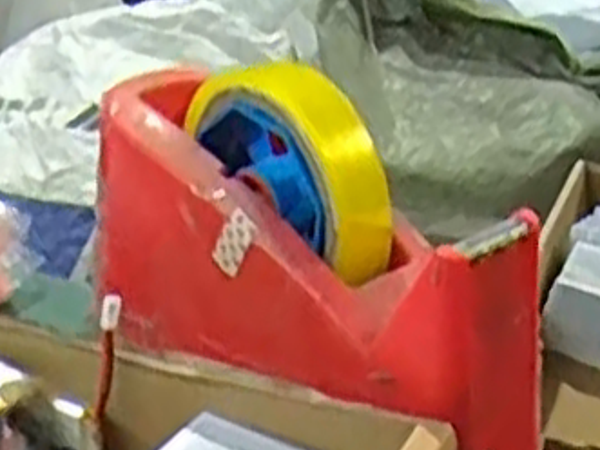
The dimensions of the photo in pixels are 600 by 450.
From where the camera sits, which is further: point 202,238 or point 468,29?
point 468,29

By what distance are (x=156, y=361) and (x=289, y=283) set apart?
5.0 cm

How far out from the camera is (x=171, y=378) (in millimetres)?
395

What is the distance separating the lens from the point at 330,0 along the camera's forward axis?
1349 millimetres

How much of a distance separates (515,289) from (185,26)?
0.98m

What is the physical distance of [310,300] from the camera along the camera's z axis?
397 mm

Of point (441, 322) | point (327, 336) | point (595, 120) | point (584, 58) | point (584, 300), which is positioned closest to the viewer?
point (441, 322)

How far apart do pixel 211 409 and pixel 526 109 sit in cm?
94.8

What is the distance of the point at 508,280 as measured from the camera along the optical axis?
14.36 inches

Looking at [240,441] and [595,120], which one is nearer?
[240,441]

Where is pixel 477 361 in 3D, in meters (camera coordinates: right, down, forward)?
(0.056, 0.043, 0.367)

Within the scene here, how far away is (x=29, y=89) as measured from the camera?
1.28 m

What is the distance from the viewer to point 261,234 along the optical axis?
41.1 cm

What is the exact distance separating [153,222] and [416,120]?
866mm

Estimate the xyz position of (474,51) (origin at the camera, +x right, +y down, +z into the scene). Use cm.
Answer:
(20.3, -20.3, 136.9)

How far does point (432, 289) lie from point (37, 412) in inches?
5.94

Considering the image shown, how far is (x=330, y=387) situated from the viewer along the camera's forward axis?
15.92 inches

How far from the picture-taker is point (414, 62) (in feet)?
4.35

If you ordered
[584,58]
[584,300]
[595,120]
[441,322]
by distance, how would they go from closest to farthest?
[441,322], [584,300], [595,120], [584,58]

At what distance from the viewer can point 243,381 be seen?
384 millimetres

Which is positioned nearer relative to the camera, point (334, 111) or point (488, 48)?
point (334, 111)

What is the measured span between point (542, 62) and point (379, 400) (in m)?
1.00

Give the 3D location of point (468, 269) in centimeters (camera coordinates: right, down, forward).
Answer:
(5.1, 1.3, 35.1)
